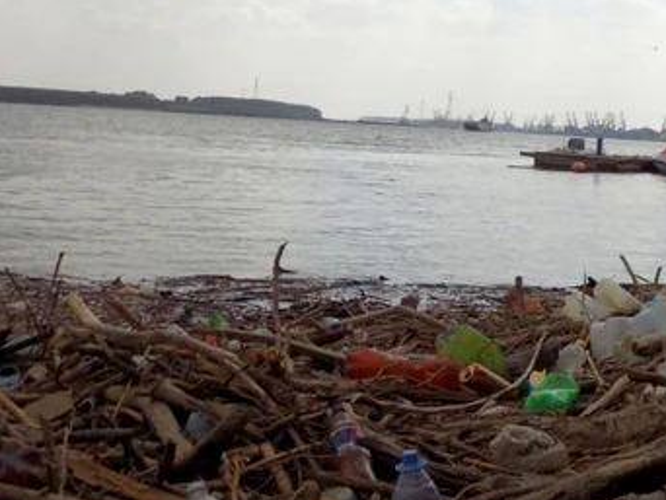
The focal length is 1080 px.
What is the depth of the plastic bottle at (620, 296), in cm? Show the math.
Endpoints: (595, 284), (636, 311)
Real size ≈ 27.8 cm
Apparent size = √((636 − 595)² + (311 − 284)²) = 49 px
Distance from the camera = focal length × real size ÷ apparent size = 1080 × 27.8 ÷ 49 = 612.7 cm
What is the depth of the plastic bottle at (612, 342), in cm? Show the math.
Endpoints: (609, 317), (609, 360)
Real size ≈ 20.2 cm
Apparent size = 360 − 317 = 43 px
Distance from the camera = focal length × real size ÷ apparent size = 1080 × 20.2 ÷ 43 = 507.3 cm
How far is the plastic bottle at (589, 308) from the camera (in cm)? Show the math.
Endpoints: (565, 295), (611, 316)
Real size ≈ 28.0 cm
Apparent size = √((611 − 565)² + (316 − 295)²) = 51 px
Distance from the camera = focal length × real size ÷ apparent size = 1080 × 28.0 ÷ 51 = 592.9 cm
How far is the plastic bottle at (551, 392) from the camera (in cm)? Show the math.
Endpoints: (526, 395), (579, 395)
Real size ≈ 20.0 cm
Apparent size = 579 − 526 = 53 px
Distance from the camera = focal length × real size ÷ apparent size = 1080 × 20.0 ÷ 53 = 407.5 cm
